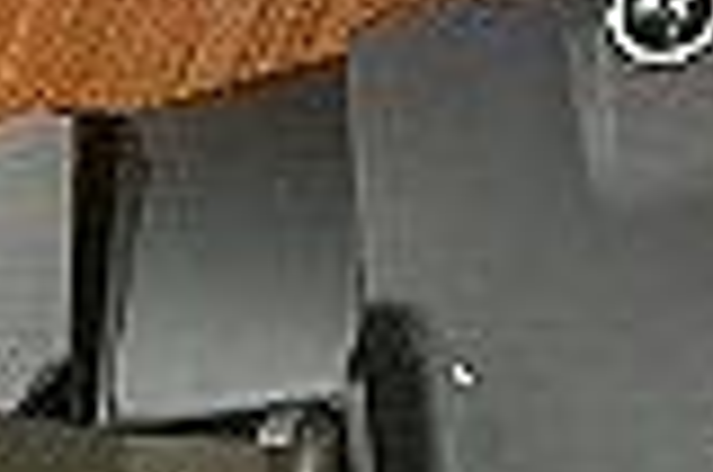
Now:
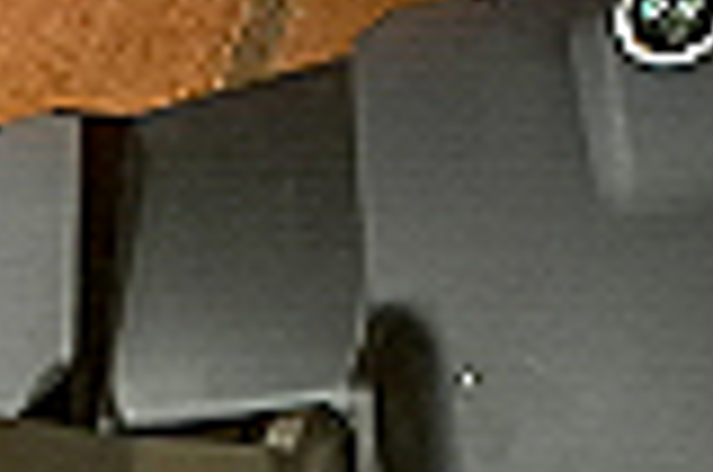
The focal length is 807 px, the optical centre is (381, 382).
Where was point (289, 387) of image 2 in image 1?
[283, 384]
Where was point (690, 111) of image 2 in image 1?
[682, 110]
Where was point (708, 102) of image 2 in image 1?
[700, 101]
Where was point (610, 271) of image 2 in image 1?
[603, 269]
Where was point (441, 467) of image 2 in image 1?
[434, 465]
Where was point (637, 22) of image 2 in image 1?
[629, 21]
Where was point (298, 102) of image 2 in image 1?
[292, 100]
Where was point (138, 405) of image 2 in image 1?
[132, 403]
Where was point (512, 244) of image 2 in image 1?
[505, 243]
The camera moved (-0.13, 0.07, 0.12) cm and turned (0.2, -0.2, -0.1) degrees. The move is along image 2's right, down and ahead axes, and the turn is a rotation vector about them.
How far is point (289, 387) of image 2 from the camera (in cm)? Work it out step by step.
Match in image 1: (283, 384)
Lens distortion: small
Corrected for the turn = (283, 384) rotated by (-0.2, 0.2, 0.1) degrees = (286, 387)
Disparity in x = 286 - 289 = -3 px, too small to triangulate
Depth ≈ 46.2 cm
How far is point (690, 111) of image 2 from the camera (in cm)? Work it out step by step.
Match in image 1: (682, 110)
Lens distortion: small
Corrected for the turn = (682, 110) rotated by (-0.2, 0.2, 0.1) degrees = (685, 113)
Disparity in x = 685 - 690 = -5 px, too small to triangulate
Depth ≈ 39.5 cm
